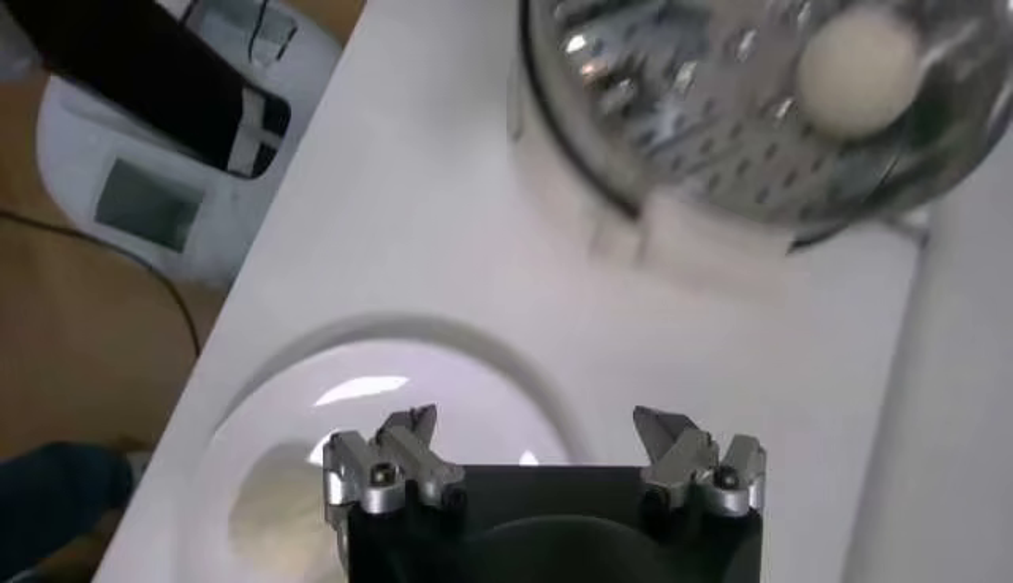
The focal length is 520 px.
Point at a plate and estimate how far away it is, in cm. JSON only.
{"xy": [394, 388], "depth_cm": 43.2}
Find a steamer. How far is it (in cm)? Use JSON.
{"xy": [713, 144], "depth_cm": 34.7}
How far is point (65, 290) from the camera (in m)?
1.111
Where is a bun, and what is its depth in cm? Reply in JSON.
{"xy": [857, 65], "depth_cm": 32.1}
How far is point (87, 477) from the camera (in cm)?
93.4
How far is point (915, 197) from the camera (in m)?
0.294
